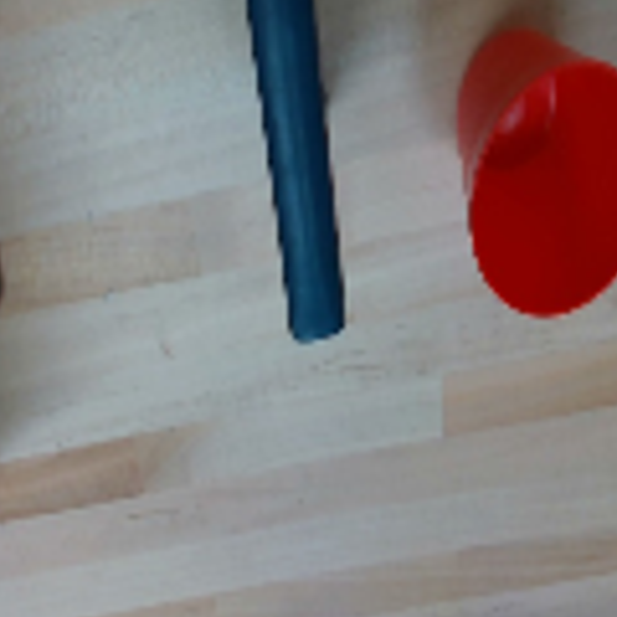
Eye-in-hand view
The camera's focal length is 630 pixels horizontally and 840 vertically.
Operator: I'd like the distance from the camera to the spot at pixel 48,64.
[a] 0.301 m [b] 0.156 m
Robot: a
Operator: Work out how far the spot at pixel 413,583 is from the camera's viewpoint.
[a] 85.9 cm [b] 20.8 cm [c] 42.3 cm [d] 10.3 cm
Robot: c
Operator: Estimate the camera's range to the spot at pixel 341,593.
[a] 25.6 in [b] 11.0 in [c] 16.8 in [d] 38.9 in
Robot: c
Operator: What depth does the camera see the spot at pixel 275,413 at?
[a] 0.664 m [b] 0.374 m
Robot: b
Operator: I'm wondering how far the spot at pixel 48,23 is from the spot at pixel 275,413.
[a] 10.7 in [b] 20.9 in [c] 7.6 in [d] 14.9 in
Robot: c
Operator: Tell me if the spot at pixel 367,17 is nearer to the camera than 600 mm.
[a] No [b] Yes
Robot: b
